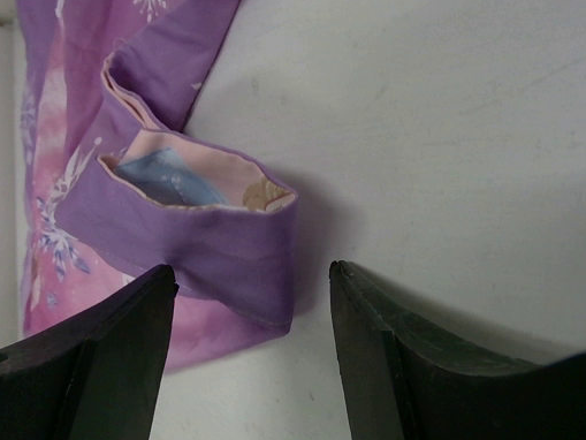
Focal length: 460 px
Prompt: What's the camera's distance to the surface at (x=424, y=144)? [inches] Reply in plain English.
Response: The surface at (x=424, y=144) lies at roughly 4.7in from the camera.

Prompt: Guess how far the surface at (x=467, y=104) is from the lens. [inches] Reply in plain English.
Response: From where the picture was taken, the surface at (x=467, y=104) is about 4.3in away.

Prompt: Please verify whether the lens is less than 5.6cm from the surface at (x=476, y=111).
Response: No

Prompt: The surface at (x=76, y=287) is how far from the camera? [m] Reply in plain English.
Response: Relative to the camera, the surface at (x=76, y=287) sits at a depth of 0.298m.

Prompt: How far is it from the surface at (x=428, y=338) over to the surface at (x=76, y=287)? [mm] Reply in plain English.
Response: As the crow flies, the surface at (x=428, y=338) to the surface at (x=76, y=287) is 274mm.

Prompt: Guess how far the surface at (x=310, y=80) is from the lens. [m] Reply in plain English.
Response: The distance from the camera to the surface at (x=310, y=80) is 0.151m.

